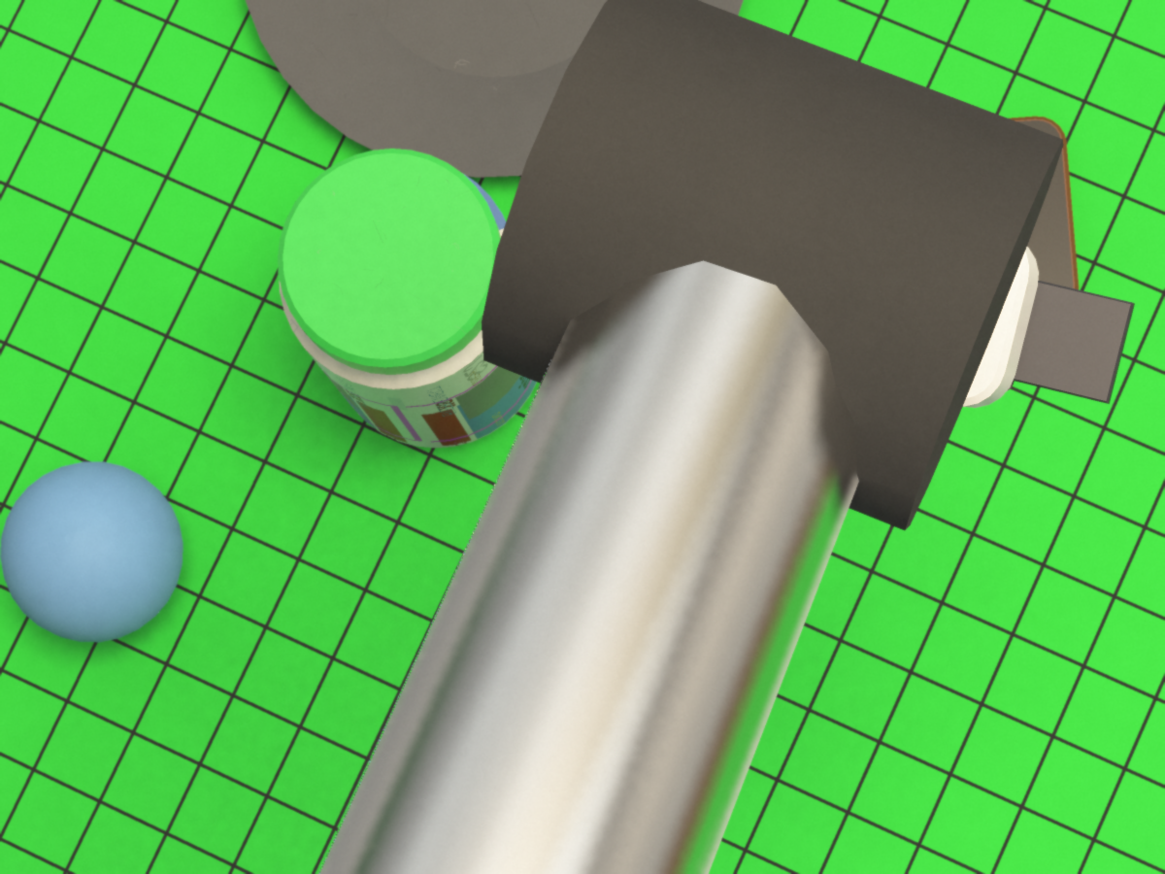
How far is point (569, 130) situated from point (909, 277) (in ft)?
0.191

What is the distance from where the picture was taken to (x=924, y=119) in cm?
46.8

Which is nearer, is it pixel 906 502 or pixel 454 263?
pixel 906 502

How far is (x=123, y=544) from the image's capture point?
93.7 cm

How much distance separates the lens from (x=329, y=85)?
1002 mm

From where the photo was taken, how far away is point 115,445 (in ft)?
3.279

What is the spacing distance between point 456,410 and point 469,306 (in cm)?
7.0

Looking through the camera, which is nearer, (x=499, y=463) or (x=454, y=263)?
(x=454, y=263)

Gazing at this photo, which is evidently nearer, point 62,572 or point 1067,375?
point 1067,375

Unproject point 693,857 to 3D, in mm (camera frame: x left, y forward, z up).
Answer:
(-16, 430, -62)

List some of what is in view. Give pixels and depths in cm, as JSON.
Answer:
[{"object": "jar", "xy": [400, 295], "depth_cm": 87.2}]

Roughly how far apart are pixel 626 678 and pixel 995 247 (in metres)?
0.091

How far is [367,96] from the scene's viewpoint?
1.002 metres

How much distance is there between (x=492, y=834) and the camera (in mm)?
413

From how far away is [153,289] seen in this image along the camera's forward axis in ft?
3.308

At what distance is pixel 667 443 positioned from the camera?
44.4 centimetres

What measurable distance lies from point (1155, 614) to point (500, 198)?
10.25 inches

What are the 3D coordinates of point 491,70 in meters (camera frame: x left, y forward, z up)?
(0.031, 1.009, 0.126)
